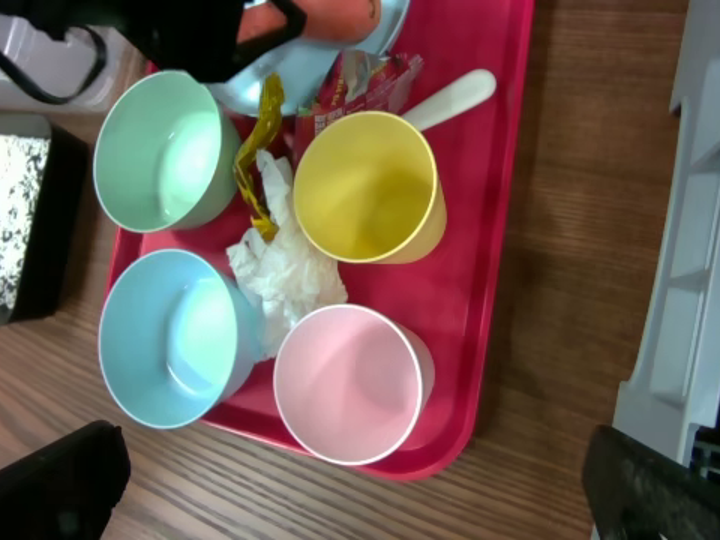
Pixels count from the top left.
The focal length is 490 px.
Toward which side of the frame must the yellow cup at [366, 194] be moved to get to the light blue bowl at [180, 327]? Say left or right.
left
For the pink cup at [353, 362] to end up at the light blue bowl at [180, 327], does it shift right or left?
left
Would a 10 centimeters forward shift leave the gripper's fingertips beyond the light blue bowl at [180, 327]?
No.
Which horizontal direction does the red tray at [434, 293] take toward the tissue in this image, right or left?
left
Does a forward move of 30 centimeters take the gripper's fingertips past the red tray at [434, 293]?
Yes.
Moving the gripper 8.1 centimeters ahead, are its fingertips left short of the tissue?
Yes.
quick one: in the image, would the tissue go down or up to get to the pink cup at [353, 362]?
down
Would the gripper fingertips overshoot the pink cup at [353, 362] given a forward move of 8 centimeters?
No.
